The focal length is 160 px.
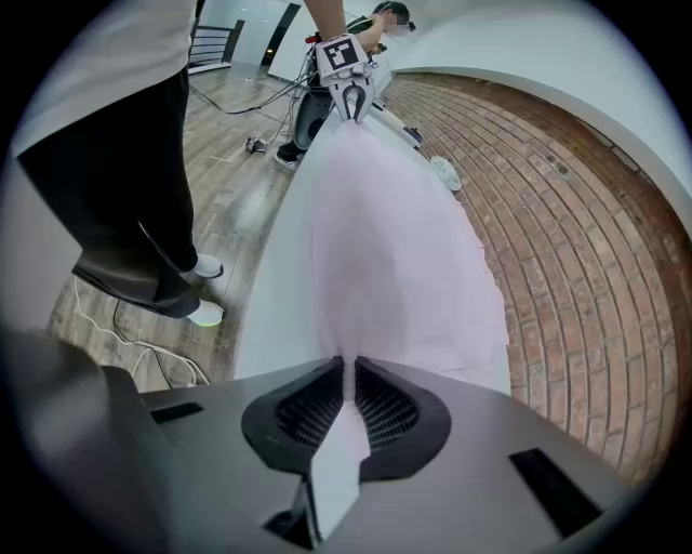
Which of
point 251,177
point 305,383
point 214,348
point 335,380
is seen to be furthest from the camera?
point 251,177

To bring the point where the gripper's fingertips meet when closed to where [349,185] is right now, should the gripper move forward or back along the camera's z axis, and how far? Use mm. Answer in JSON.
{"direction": "forward", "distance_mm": 62}

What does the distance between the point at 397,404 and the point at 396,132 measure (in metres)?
1.352

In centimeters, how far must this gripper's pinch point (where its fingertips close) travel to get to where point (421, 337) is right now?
8.3

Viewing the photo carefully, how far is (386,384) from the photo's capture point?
0.074 m

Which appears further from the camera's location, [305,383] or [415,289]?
[415,289]

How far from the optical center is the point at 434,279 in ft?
0.576

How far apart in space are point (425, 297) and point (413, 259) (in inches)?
1.67

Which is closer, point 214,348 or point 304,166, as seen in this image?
point 304,166

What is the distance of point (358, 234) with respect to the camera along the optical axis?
0.149m

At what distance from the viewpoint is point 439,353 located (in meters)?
0.148

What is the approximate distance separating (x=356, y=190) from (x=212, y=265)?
0.849 metres

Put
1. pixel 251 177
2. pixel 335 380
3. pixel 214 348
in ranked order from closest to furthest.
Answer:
pixel 335 380
pixel 214 348
pixel 251 177

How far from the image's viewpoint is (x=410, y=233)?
187 mm

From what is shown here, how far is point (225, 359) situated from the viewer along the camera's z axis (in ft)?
1.934

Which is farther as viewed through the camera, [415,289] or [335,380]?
[415,289]

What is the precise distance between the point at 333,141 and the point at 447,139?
1021mm

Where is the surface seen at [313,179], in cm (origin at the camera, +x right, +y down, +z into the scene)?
(-3.9, -10.5, 15.3)

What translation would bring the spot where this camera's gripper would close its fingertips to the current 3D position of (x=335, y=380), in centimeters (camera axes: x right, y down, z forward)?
(-0.3, 1.1, -1.1)

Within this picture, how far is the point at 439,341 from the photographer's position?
0.151m

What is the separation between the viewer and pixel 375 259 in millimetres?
148

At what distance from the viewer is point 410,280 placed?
156 mm

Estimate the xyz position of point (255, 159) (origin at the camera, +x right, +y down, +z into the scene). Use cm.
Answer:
(-78.8, -100.2, 106.6)

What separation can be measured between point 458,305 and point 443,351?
7.0cm

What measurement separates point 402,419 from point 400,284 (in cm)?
11.1

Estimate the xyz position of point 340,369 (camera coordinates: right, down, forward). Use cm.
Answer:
(-0.7, 5.9, 9.9)

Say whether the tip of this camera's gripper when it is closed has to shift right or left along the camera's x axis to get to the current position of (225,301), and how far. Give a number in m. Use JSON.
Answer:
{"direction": "left", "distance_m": 0.602}
